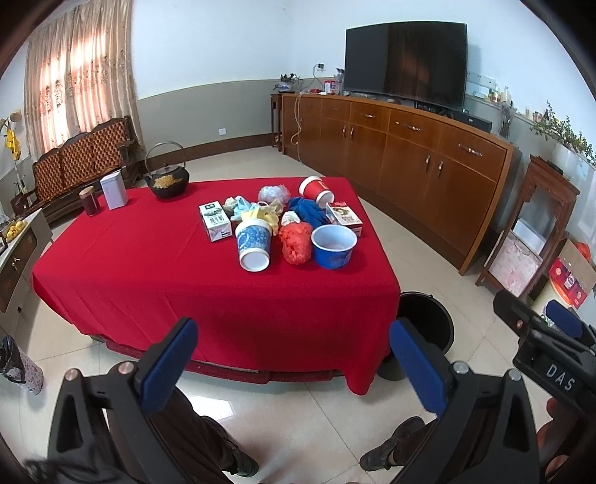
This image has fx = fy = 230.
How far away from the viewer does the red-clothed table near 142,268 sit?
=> I'd say 42.7 cm.
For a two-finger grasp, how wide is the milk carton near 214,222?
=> My estimate is 5.6 cm.
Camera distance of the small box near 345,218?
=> The camera is 50.1 cm from the small box near 345,218.
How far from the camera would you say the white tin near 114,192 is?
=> The white tin near 114,192 sits about 63.4 cm away.
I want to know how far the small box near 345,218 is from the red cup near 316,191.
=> approx 13.3 cm
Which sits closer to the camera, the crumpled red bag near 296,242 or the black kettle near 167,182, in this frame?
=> Closer: the crumpled red bag
